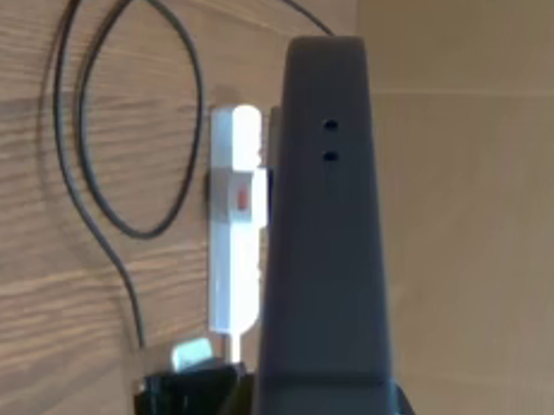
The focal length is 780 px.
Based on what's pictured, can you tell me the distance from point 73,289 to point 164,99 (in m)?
0.172

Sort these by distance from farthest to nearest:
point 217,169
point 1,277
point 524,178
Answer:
point 524,178, point 217,169, point 1,277

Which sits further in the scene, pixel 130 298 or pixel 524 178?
pixel 524 178

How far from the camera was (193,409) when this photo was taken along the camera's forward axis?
0.313m

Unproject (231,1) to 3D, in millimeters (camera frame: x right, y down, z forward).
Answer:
(-42, -194, 722)

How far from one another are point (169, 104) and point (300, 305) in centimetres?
57.0

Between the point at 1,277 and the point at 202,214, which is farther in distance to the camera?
the point at 202,214

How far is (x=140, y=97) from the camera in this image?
0.598m

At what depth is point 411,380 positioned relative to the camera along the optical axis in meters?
1.070

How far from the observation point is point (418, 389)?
1067 millimetres

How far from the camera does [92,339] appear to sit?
1.867 feet

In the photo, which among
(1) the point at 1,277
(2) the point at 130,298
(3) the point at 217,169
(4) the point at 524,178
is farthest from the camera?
(4) the point at 524,178

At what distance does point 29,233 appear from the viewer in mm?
500

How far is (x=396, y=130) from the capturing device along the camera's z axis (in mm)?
1046

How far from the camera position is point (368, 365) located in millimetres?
79

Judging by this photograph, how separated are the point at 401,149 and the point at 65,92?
610mm

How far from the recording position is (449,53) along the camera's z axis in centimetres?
101.1

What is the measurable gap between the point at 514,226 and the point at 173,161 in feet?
1.726

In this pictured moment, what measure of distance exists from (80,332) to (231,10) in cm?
33.1

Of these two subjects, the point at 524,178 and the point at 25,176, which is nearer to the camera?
the point at 25,176

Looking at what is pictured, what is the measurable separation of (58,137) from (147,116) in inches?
4.42

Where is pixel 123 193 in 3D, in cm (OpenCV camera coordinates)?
(-11.2, -1.2, 58.8)

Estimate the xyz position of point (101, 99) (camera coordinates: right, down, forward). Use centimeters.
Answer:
(-12.2, -7.7, 55.5)
